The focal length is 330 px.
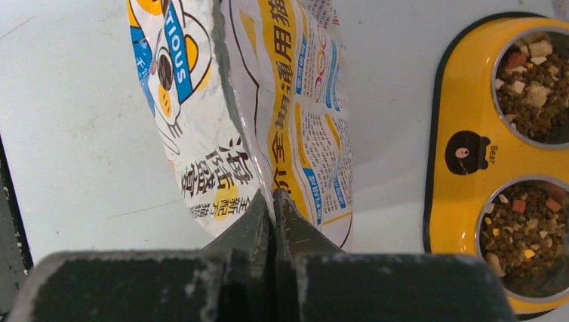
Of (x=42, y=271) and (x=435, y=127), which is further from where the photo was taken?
(x=435, y=127)

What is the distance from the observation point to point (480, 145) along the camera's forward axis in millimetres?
365

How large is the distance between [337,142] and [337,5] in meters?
0.235

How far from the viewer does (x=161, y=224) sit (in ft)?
1.247

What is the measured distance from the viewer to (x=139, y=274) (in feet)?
0.108

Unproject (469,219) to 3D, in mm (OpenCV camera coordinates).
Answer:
(205, 65, 365)

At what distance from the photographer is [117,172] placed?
1.240 feet

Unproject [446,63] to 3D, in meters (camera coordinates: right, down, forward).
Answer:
(0.201, -0.121, 0.407)

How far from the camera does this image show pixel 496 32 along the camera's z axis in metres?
0.384

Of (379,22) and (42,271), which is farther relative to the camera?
(379,22)

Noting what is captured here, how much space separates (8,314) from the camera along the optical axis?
0.362m

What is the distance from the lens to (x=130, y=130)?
38.0 cm

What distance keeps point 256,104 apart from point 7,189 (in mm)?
393

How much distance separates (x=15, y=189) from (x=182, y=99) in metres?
0.321

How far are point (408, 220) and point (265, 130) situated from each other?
0.318 m

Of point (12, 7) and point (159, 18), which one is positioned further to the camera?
point (12, 7)

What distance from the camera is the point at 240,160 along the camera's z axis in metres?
0.160

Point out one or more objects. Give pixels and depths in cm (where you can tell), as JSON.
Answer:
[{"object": "yellow double-bowl feeder", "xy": [472, 156], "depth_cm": 36.8}, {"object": "film", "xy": [256, 152]}]
